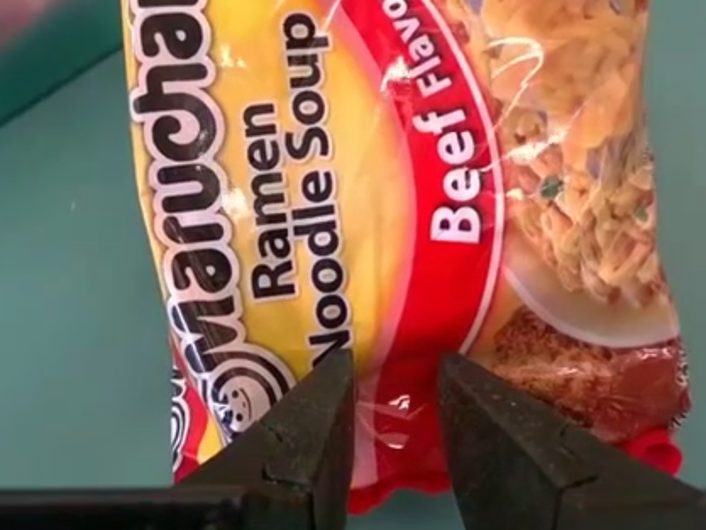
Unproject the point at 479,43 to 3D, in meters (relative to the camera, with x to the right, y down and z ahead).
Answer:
(0.021, -0.036, 0.090)

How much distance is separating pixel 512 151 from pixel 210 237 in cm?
5.1

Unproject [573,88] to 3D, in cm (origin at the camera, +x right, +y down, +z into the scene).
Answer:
(3.6, -2.9, 9.2)

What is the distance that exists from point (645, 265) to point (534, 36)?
43 millimetres

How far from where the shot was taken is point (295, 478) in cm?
5.9

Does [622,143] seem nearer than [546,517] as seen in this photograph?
No

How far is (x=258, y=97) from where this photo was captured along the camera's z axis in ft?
0.281

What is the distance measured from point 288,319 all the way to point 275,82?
3.8 cm

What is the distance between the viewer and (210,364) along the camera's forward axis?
0.088 meters

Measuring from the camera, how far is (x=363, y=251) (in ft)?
0.296

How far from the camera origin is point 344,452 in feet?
0.277

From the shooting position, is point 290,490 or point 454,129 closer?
point 290,490

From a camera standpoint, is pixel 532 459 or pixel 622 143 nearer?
pixel 532 459

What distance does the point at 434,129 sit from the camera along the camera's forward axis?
0.294ft

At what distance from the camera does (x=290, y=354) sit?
0.300 feet

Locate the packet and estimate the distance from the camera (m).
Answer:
(376, 207), 0.089 m

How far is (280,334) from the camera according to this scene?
0.297 ft

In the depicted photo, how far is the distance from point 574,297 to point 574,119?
0.097 ft
